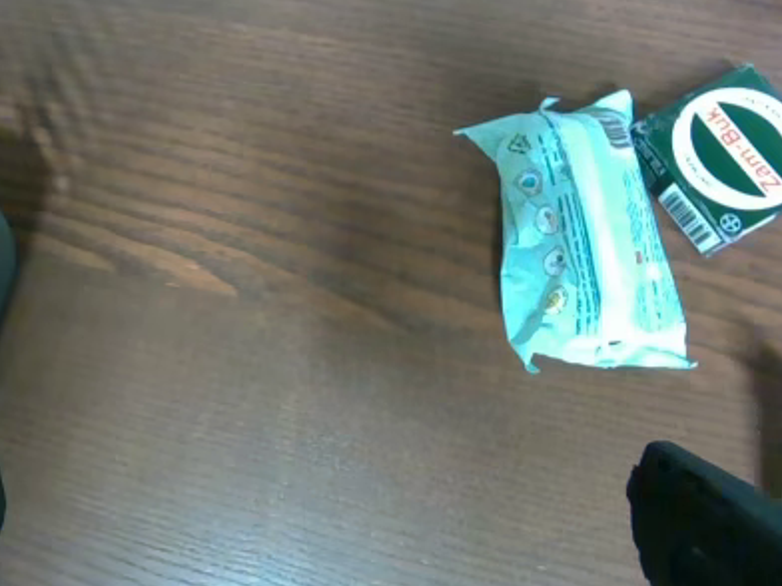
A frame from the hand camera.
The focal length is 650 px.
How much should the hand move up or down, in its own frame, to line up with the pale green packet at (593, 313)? down 0.058 meters
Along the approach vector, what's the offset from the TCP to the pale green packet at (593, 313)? about 0.142 meters
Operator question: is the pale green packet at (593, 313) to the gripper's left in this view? no
